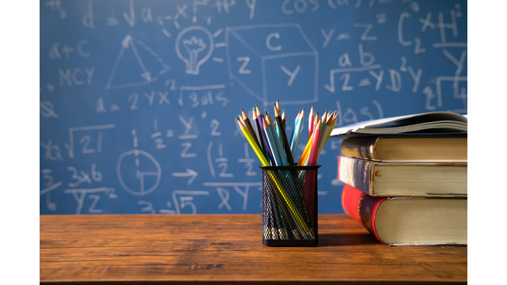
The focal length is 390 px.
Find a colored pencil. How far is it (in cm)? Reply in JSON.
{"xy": [284, 138], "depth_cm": 49.8}
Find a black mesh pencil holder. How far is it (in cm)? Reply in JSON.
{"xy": [290, 206], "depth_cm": 48.9}
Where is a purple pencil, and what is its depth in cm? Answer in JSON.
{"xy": [264, 134], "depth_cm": 50.0}
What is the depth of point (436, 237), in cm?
49.6
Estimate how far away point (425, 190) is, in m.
0.490
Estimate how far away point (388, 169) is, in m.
0.489
